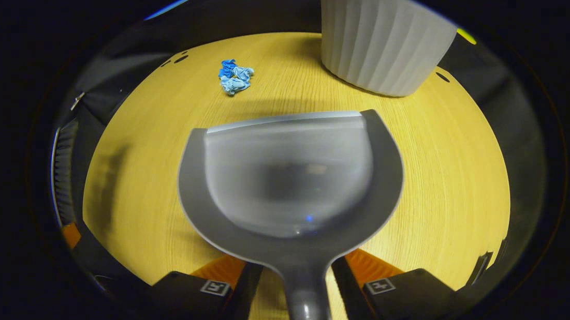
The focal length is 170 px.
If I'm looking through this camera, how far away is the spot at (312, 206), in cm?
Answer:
Depth: 14.5 cm.
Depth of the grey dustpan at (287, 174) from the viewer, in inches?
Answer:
Roughly 6.3 in from the viewpoint.
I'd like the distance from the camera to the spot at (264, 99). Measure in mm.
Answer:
That's 212 mm.
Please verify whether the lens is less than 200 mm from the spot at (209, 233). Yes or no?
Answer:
yes
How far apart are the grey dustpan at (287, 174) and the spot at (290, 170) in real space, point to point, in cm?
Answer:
0.5 cm or so.
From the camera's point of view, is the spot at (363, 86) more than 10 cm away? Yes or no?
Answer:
yes
